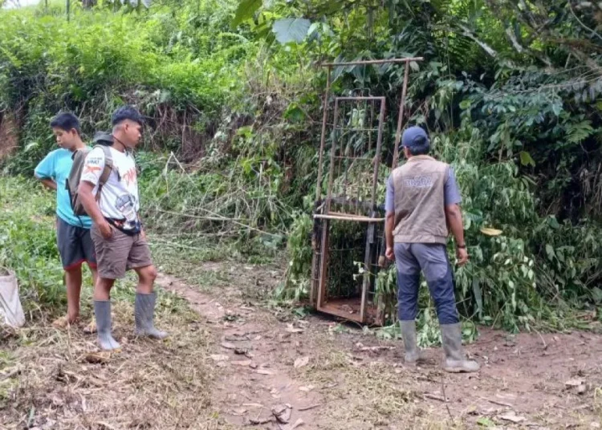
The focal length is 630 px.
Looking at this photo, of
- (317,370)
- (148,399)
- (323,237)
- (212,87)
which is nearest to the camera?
(148,399)

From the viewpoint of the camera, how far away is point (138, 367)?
4008 mm

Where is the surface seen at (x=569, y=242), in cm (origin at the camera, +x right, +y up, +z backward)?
(266, -27, -621)

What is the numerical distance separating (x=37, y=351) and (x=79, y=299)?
41.7 inches

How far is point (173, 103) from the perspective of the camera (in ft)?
35.4

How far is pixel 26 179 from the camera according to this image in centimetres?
1168

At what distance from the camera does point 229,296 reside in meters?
6.36

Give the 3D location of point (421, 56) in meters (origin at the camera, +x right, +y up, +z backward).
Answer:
(1.22, 1.61, -6.36)

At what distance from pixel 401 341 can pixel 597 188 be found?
2635 millimetres

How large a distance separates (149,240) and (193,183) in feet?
3.95

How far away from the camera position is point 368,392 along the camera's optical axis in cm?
405

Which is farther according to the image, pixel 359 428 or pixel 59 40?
pixel 59 40

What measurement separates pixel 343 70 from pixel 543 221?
8.06ft

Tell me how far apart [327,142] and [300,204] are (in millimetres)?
1540

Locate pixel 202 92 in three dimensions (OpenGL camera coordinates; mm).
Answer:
(-1659, 2065, -10586)

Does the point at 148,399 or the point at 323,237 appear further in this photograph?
the point at 323,237

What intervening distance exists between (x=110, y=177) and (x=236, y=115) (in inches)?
208

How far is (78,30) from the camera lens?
39.1 feet

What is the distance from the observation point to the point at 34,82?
1243 centimetres

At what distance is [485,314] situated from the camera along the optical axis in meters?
5.44

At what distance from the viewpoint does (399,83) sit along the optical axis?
6.35 meters

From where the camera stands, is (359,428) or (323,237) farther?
(323,237)

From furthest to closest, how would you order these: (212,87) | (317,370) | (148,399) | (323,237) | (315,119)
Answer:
(212,87), (315,119), (323,237), (317,370), (148,399)
